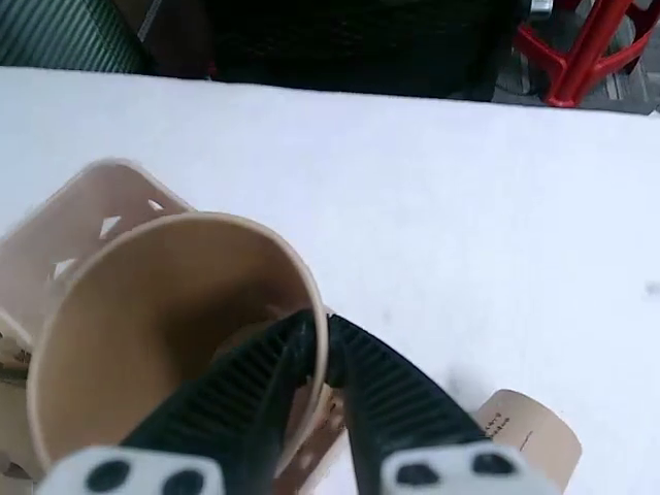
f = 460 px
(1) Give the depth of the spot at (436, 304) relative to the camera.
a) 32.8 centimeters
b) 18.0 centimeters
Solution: a)
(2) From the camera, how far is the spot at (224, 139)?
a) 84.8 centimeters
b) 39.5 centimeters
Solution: b)
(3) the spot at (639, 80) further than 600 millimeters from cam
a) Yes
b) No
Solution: a)
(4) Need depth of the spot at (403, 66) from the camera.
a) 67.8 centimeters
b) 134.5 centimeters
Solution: a)
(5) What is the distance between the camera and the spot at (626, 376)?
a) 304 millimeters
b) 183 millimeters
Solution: a)
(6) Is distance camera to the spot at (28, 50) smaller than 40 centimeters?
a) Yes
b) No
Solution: b)
